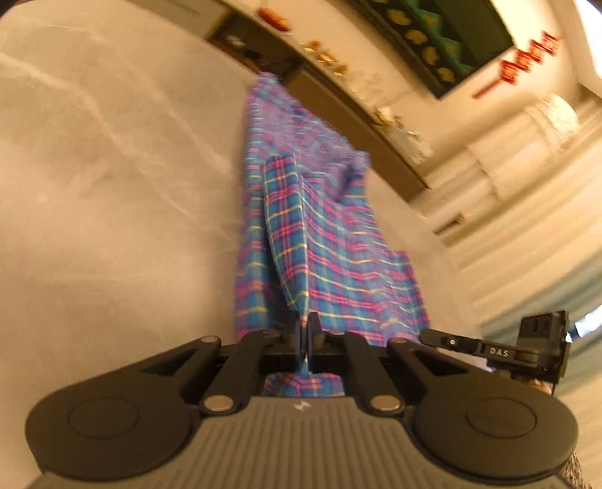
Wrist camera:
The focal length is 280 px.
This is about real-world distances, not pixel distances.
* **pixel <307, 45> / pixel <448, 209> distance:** 4.8 ft
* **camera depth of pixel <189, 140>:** 0.6 ft
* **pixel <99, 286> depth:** 0.3 ft
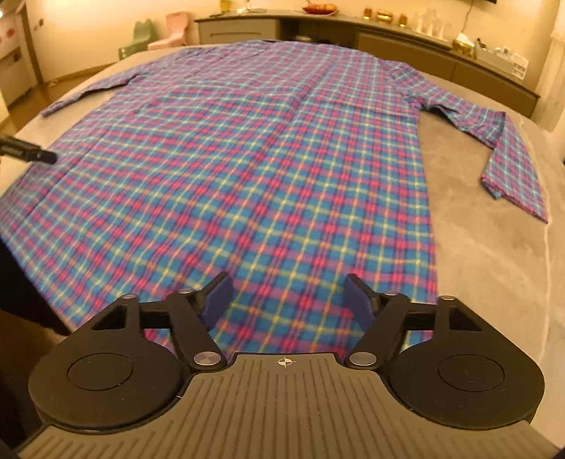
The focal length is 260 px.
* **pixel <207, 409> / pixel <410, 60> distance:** 5.4 ft
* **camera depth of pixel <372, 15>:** 4.0 ft
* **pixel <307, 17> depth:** 4.1 ft
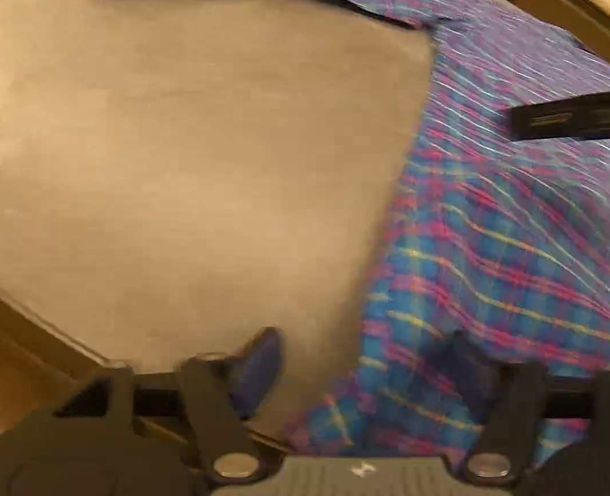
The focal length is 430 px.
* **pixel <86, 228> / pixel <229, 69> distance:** 0.5 ft
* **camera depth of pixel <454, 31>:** 1.2 ft
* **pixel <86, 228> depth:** 0.6 ft
